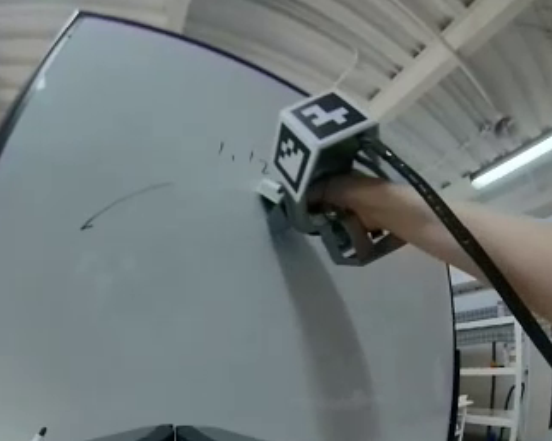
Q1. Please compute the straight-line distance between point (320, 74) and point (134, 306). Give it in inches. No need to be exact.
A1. ~81 inches

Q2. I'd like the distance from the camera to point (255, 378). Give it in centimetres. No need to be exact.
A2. ~29 centimetres

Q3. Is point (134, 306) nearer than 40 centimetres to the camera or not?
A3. yes

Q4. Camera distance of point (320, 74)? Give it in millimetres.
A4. ~1889 millimetres

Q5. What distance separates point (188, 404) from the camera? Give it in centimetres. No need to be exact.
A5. ~22 centimetres

